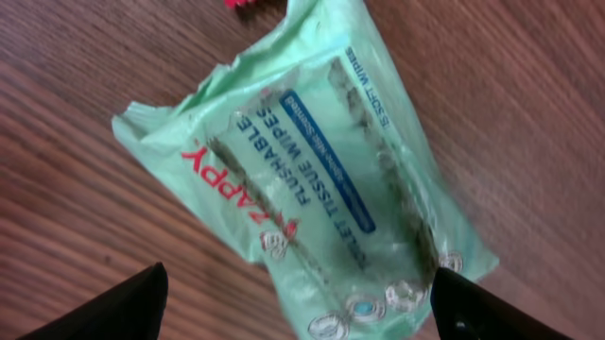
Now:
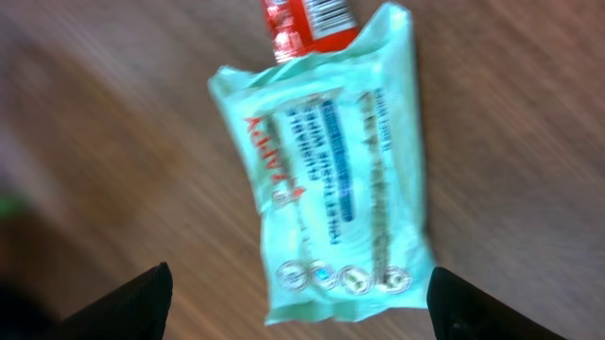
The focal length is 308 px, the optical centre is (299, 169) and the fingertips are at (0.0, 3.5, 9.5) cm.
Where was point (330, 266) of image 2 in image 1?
[369, 294]
